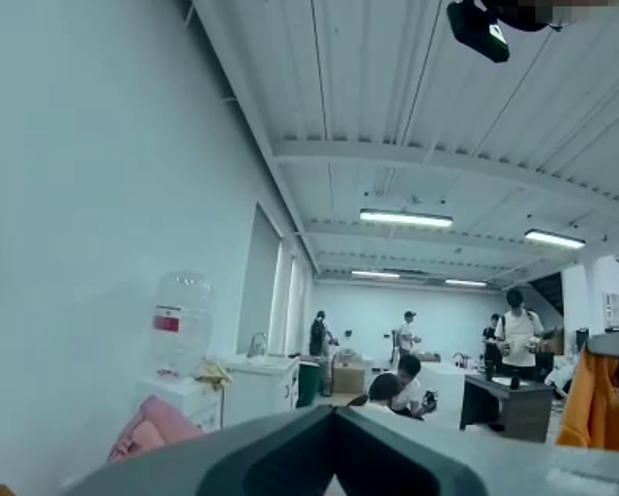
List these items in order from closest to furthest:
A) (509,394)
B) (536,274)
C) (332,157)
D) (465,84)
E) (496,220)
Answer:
1. (509,394)
2. (465,84)
3. (332,157)
4. (496,220)
5. (536,274)

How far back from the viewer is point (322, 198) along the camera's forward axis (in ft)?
10.87

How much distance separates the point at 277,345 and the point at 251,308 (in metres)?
1.18

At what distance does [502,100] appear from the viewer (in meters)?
1.40

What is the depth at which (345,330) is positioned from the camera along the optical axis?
4.52 m

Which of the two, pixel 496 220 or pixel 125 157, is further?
pixel 496 220

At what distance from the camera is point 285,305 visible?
383.3cm

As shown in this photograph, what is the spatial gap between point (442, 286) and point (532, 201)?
2575mm

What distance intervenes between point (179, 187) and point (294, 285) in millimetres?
3265

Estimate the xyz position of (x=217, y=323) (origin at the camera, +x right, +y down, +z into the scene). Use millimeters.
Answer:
(-694, 539, 1661)

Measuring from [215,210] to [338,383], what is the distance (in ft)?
10.73

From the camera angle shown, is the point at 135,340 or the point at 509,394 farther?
the point at 509,394

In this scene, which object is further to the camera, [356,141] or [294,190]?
[294,190]

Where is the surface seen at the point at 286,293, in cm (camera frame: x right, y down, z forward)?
(-38.9, 74.8, 394.0)

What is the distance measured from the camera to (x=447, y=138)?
1.94 metres

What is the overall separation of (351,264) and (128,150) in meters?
4.15

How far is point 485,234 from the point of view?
348.8 centimetres

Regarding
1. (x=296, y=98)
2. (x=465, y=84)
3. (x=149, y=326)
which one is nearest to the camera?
(x=149, y=326)

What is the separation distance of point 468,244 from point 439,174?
183.6cm

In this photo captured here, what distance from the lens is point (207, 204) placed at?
1.59 meters

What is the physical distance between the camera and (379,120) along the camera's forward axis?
76.56 inches

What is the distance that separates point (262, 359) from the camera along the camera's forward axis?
2117mm

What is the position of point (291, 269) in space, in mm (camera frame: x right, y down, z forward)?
(-323, 372, 4201)
